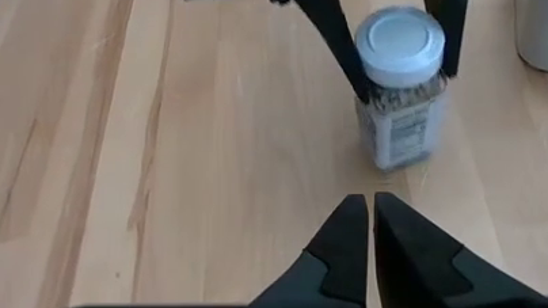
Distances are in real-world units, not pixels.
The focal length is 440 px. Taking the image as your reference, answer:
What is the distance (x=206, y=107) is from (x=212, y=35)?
81mm

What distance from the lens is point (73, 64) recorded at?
17.05 inches

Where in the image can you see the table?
(388,183)

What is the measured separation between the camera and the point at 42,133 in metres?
0.397

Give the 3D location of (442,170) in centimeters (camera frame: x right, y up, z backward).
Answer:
(11.4, -1.1, -28.5)

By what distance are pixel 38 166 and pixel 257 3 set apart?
0.767 feet

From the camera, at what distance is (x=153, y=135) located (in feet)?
1.197

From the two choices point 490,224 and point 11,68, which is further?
point 11,68

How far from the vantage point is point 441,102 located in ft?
0.755

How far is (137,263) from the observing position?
0.312 m

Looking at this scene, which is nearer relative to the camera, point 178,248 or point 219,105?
point 178,248

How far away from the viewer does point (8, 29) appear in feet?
1.601

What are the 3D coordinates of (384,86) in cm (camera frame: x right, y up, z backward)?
(5.5, 3.3, -21.0)

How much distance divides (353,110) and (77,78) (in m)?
0.260

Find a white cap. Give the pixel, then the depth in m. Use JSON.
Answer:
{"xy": [402, 45], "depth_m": 0.205}

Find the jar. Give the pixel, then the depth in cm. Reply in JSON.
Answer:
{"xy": [403, 94], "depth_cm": 21.3}

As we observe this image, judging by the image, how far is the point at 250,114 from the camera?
0.350m

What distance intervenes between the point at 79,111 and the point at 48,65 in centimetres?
7.9

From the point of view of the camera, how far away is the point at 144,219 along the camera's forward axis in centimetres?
32.8

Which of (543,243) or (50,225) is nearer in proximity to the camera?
(543,243)
